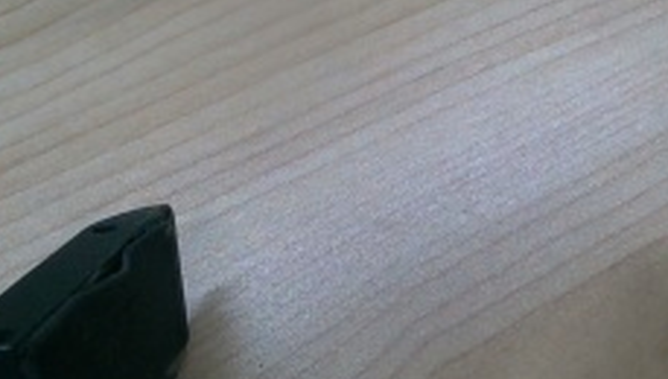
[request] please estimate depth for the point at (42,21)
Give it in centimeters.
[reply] 13.7
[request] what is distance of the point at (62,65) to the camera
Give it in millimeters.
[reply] 130
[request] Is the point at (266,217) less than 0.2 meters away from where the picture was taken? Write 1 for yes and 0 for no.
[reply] 1
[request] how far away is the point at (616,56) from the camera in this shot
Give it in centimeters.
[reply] 12.3
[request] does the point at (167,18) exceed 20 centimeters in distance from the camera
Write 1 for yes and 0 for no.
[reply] 0
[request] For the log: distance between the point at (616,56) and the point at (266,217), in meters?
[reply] 0.076
